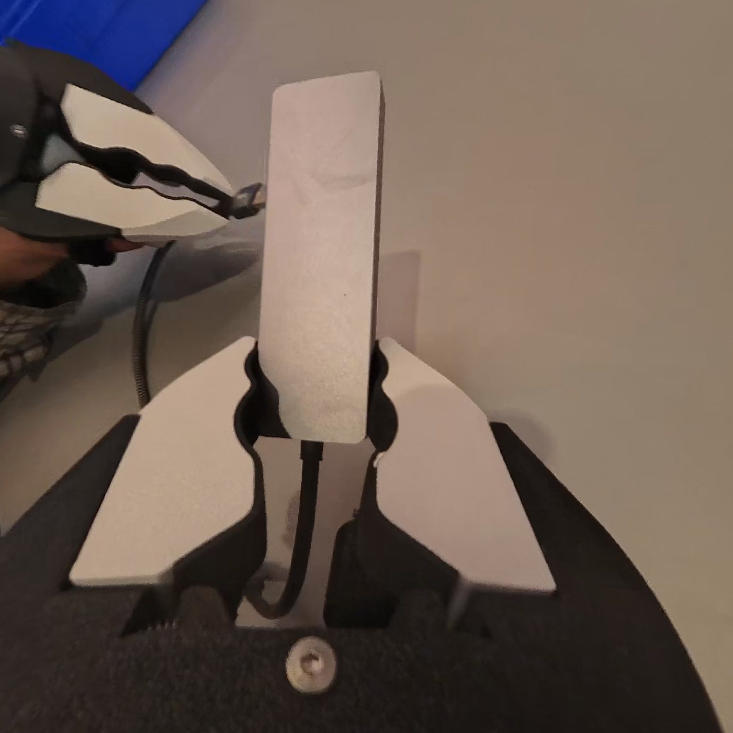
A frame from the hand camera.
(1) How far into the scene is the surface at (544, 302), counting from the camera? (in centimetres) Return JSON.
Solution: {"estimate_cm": 19.9}
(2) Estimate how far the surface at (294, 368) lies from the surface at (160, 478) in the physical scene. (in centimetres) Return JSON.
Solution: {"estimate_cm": 4.8}
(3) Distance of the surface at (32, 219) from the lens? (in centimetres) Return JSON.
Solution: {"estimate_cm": 19.0}
